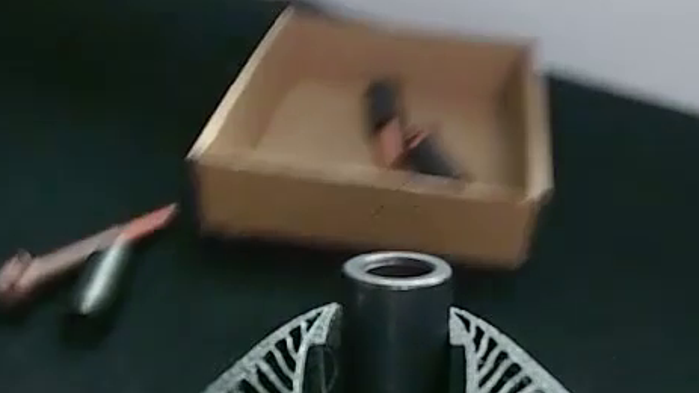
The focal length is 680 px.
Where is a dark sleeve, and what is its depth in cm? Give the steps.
Pixel: (393, 366)
Edge pixels: (341, 362), (448, 367)
Span in the image = sqrt((448 - 341)^2 + (367 - 362)^2) = 107 px
Physical span: about 2.0 cm
Distance from the camera = focal length * physical span / span in the image = 680 * 2.0 / 107 = 12.7 cm
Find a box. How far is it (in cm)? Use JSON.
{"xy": [375, 221], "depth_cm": 30.0}
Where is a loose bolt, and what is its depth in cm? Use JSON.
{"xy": [101, 278], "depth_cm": 26.5}
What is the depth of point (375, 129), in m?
0.39
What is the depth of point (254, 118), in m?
0.36
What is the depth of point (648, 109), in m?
0.45
